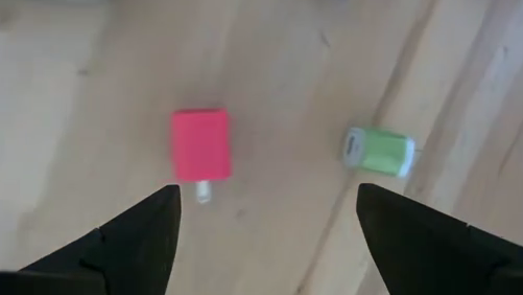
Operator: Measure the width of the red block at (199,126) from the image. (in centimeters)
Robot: around 3.1 centimeters
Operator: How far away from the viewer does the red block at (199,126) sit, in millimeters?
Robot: around 188 millimeters
